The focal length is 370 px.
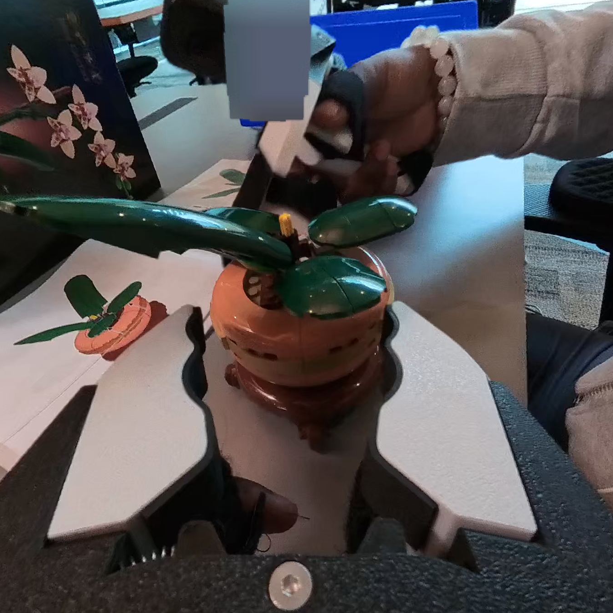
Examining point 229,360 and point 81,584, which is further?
point 229,360

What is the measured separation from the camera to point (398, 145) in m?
0.28

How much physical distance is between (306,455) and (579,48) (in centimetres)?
29.7

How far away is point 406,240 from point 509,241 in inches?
2.96

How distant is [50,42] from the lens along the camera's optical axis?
0.30 m

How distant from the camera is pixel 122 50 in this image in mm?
2918

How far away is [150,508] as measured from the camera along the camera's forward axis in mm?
60

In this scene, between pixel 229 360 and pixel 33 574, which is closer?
pixel 33 574

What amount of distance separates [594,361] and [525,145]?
182mm

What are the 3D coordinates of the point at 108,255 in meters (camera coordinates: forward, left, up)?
(0.324, 0.177, 0.044)

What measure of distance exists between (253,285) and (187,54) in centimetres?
18.7

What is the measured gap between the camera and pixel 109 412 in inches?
3.11

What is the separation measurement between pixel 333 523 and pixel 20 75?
1.235ft

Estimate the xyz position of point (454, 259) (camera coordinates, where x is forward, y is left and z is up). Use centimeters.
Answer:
(28.0, -10.8, 3.4)

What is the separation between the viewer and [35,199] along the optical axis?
0.272ft

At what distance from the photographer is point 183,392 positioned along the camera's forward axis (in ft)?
0.28

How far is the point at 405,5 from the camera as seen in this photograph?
5.315 feet

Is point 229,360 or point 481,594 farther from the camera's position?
point 229,360

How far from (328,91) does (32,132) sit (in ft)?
0.82

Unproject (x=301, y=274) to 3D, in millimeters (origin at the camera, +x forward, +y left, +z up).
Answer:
(126, 2, 10)

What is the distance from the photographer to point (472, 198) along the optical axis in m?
0.34
